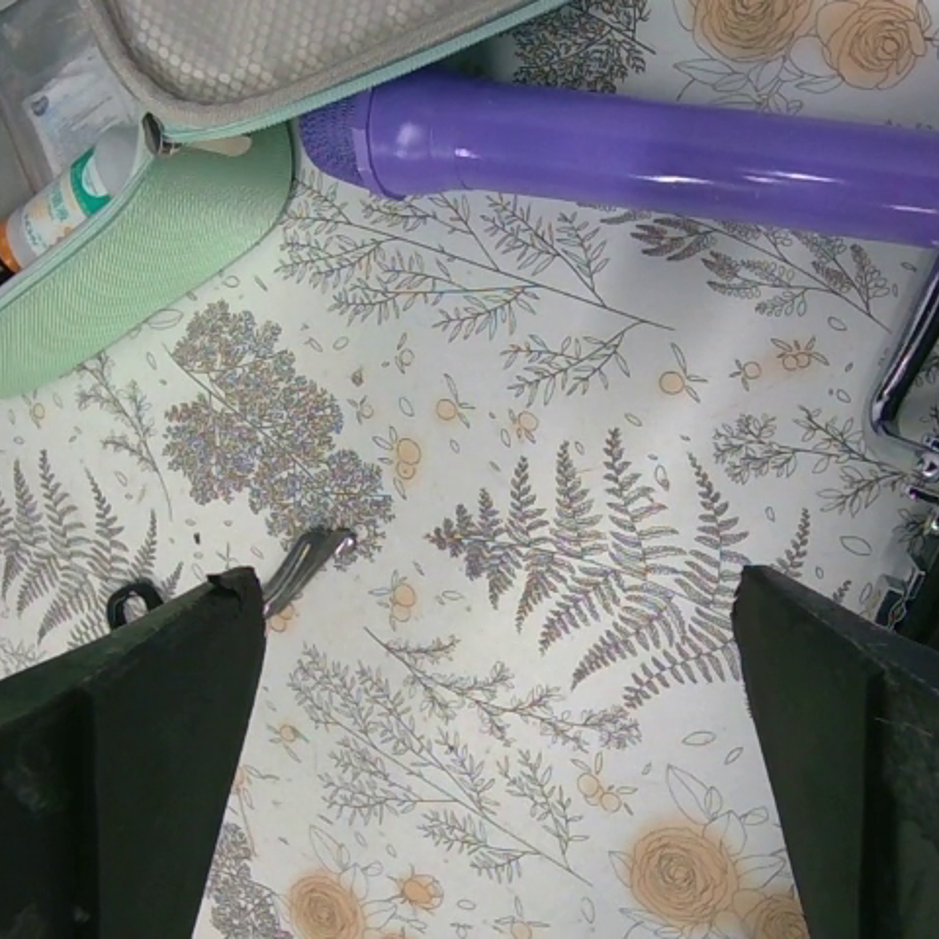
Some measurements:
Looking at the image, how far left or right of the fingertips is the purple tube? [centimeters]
right: 5.5 centimeters
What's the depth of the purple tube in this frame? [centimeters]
around 25.3 centimeters
